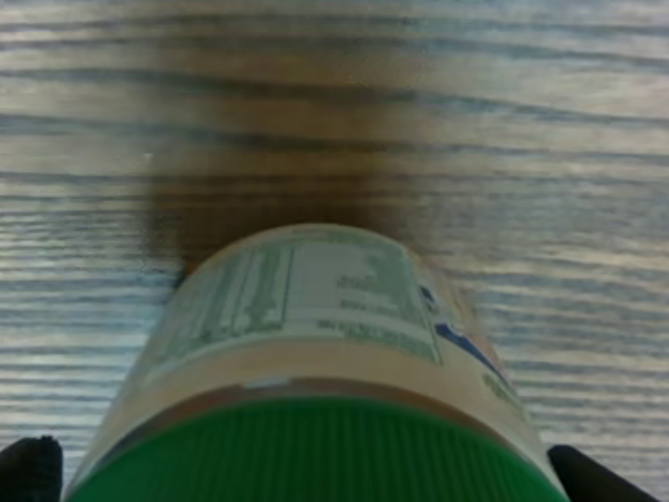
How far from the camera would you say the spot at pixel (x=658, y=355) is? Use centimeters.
Roughly 13.1 cm.
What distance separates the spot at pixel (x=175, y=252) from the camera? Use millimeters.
Roughly 122 mm.
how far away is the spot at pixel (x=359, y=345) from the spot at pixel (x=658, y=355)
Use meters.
Roughly 0.087 m.
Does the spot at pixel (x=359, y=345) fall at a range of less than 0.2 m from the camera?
Yep.
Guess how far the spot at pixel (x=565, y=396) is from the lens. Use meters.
Roughly 0.135 m.
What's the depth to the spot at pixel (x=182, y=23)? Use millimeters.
Roughly 107 mm.
